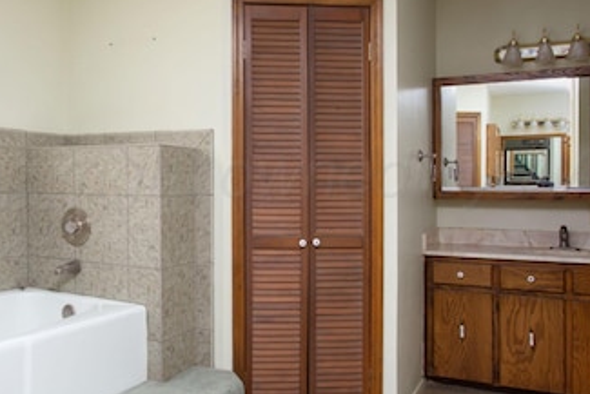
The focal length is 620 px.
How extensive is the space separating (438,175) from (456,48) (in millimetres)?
869

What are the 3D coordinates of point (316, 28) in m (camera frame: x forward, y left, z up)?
(3.12, -0.10, 0.83)

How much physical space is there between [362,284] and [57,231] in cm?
154

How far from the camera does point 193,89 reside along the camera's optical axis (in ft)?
10.0

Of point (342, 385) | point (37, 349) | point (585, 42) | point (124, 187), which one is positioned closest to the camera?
point (37, 349)

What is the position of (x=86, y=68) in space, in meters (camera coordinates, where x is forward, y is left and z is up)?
(3.30, 1.16, 0.72)

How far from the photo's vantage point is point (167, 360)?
2.75 meters

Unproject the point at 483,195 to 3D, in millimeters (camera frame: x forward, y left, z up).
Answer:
(4289, -1182, 16)

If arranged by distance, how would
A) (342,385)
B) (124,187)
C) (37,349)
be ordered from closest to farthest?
(37,349), (124,187), (342,385)

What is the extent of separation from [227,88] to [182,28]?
399 millimetres

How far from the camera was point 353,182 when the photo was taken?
10.5ft

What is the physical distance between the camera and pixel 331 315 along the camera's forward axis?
10.5ft

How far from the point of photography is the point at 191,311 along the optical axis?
2983 mm

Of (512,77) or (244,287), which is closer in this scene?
(244,287)

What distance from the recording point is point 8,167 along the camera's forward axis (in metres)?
2.90

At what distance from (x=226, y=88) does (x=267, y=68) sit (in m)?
0.23

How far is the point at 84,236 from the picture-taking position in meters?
2.86

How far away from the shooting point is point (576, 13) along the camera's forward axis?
416 cm

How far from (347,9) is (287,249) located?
122cm

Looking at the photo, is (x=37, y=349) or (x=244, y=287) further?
(x=244, y=287)

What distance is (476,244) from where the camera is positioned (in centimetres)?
437

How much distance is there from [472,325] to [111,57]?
8.55 feet

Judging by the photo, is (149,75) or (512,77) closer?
(149,75)
